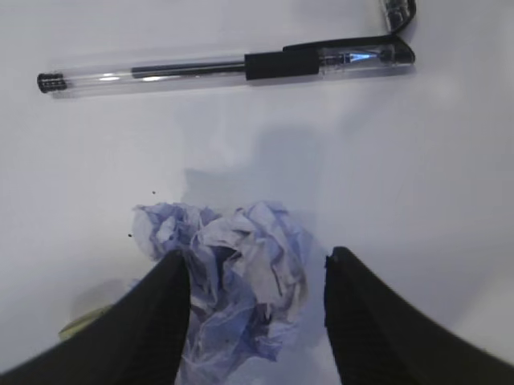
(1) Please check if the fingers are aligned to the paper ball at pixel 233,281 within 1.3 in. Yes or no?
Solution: Yes
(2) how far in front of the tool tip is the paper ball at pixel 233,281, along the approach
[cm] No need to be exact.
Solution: 1 cm
